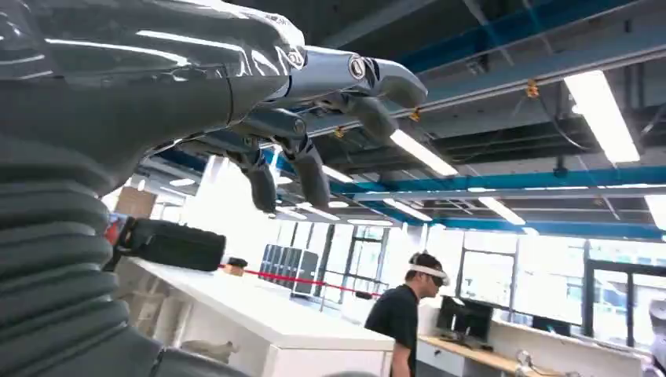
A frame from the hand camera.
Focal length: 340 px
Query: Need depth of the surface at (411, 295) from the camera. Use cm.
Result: 168 cm.
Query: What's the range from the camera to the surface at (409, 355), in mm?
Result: 1535 mm.
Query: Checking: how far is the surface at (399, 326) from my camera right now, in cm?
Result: 158 cm.
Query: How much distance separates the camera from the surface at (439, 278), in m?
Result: 1.75 m.
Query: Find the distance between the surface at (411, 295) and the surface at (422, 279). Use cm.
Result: 11 cm.
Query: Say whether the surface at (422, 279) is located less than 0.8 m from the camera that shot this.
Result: No.
